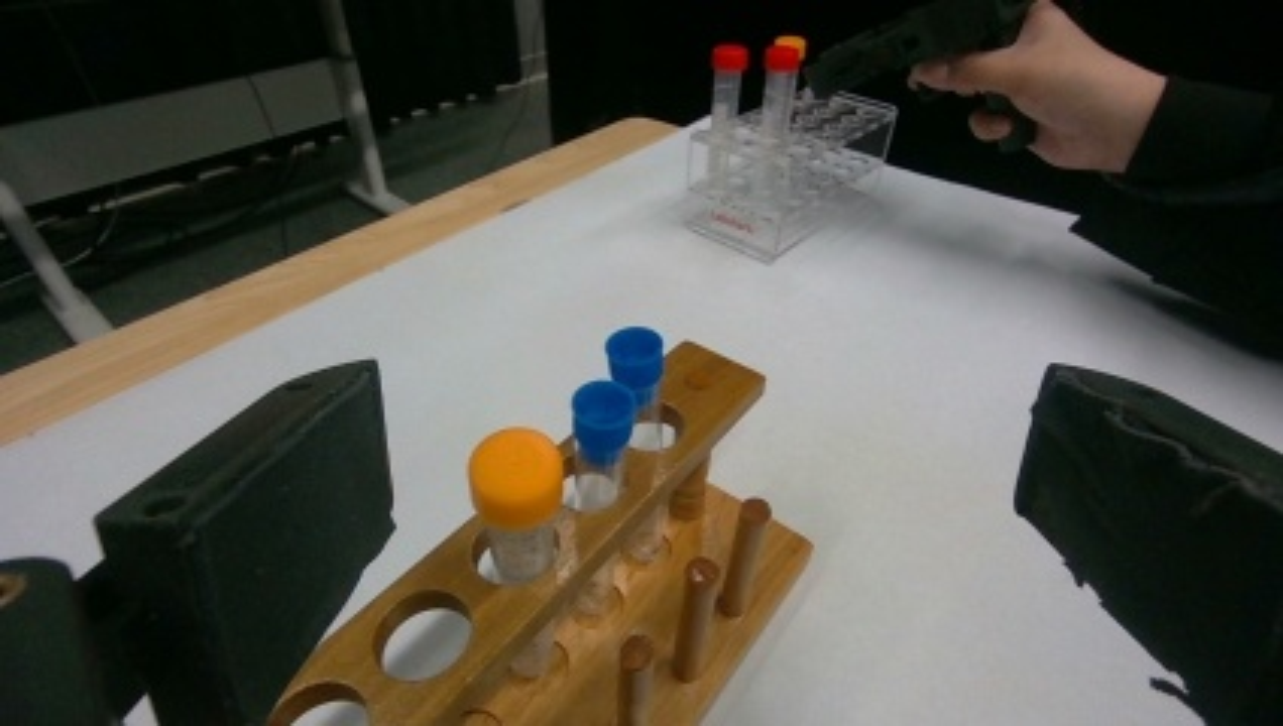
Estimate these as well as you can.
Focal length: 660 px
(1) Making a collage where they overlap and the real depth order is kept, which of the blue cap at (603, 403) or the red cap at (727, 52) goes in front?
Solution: the blue cap
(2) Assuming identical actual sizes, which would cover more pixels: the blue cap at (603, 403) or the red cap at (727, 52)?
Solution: the blue cap
